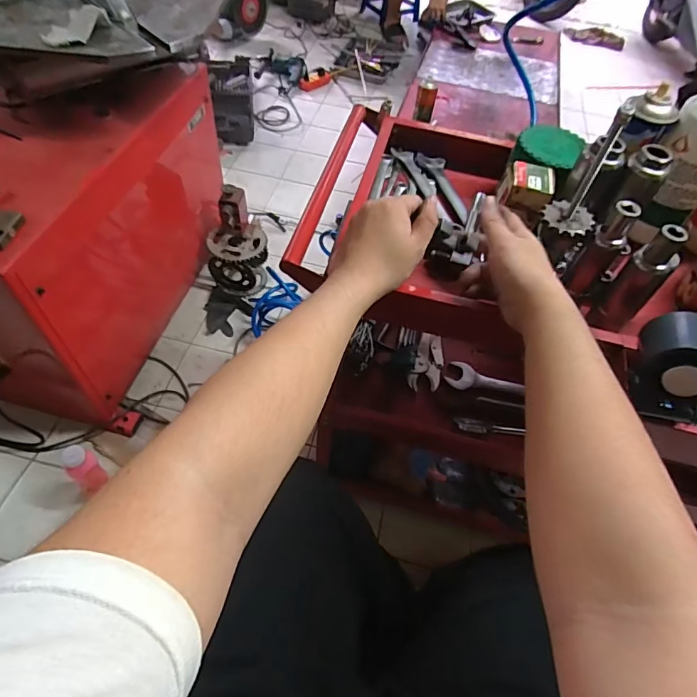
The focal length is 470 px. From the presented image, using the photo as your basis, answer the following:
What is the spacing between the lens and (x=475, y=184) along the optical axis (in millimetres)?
710

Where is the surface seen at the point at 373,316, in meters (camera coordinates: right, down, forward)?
(0.049, -0.063, 0.915)

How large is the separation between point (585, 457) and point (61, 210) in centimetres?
89.4

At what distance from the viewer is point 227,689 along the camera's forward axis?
0.410 metres

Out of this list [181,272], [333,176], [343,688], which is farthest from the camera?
[181,272]

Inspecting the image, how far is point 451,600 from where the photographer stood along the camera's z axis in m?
0.515

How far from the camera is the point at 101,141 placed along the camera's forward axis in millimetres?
942

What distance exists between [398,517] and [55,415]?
828mm

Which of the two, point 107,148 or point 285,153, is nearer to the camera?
point 107,148

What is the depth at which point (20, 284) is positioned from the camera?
0.764 m

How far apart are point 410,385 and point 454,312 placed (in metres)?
0.173

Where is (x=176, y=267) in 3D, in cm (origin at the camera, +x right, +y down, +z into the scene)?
(-47.4, -22.3, 129.3)

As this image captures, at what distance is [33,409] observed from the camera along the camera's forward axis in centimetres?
106.9

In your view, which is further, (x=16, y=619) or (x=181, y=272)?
(x=181, y=272)

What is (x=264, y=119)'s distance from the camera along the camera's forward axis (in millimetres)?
2116

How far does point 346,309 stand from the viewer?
40.2cm

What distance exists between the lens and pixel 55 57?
0.928 meters

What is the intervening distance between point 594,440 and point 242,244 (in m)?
1.244

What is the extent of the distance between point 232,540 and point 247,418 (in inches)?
2.67

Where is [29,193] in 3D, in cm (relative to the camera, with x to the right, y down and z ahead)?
(-56.1, -27.2, 82.0)

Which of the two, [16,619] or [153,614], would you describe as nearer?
[16,619]

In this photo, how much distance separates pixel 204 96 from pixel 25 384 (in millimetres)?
848

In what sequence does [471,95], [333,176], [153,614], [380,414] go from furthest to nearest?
[471,95]
[380,414]
[333,176]
[153,614]
